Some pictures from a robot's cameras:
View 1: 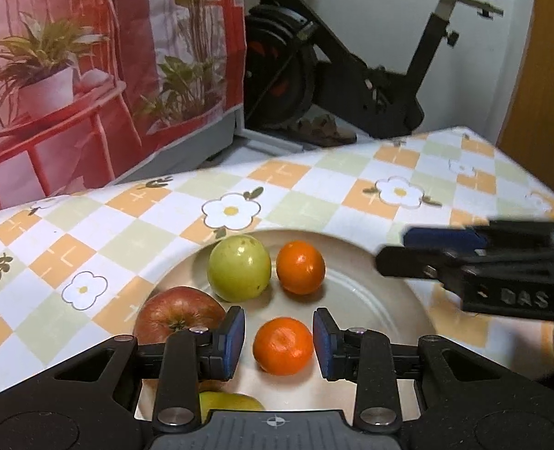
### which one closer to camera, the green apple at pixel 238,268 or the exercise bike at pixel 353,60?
The green apple.

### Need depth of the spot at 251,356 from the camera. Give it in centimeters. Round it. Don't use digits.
Twenty-one centimetres.

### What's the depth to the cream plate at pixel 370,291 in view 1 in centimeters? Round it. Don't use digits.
Twenty-five centimetres.

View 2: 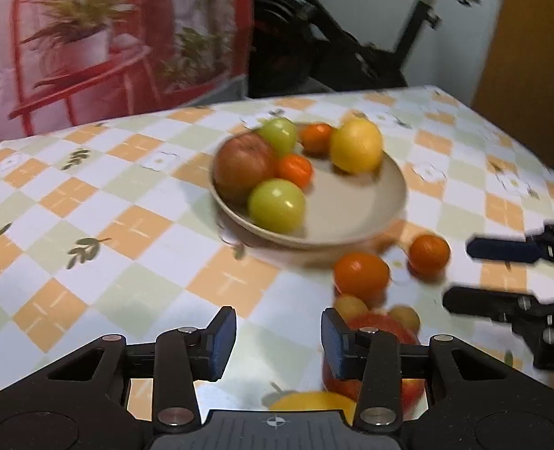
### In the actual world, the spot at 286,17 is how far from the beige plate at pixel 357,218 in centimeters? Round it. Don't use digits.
One hundred eighteen centimetres.

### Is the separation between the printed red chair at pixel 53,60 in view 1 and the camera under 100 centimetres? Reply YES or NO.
YES.

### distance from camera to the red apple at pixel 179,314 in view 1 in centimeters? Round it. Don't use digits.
Seventeen centimetres.

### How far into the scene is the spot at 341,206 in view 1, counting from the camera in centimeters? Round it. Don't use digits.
Thirty-four centimetres.

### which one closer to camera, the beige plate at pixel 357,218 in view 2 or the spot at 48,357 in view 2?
The spot at 48,357 in view 2.

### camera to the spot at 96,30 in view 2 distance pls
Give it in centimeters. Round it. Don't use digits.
Sixty-eight centimetres.

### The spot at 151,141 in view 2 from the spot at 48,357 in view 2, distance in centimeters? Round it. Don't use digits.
Twenty-nine centimetres.

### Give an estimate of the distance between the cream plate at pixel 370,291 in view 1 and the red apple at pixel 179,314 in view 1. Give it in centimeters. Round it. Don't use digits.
Fourteen centimetres.

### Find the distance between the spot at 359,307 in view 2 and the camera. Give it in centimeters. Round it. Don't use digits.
Twenty-three centimetres.

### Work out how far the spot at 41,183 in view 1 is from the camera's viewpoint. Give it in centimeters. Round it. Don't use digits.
Sixty-six centimetres.

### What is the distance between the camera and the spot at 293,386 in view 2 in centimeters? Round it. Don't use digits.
Twenty-one centimetres.

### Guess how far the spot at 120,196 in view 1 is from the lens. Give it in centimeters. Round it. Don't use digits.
Thirty-five centimetres.

